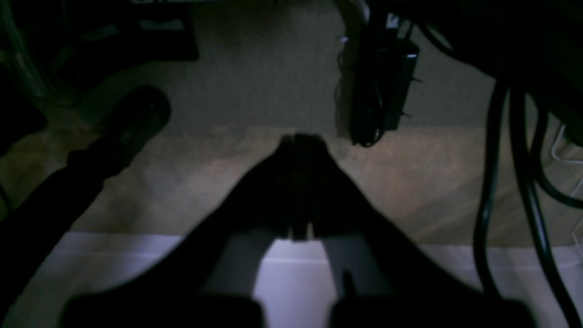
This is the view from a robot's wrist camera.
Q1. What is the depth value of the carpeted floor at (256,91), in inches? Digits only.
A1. 29.4

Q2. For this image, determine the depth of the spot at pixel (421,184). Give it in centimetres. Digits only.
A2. 97.9

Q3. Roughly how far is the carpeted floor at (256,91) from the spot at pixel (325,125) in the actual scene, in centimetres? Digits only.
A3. 24.5

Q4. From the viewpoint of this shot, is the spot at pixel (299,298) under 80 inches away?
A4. yes

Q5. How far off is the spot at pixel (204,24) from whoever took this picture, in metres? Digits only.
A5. 0.627

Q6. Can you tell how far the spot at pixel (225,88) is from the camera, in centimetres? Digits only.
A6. 74.4

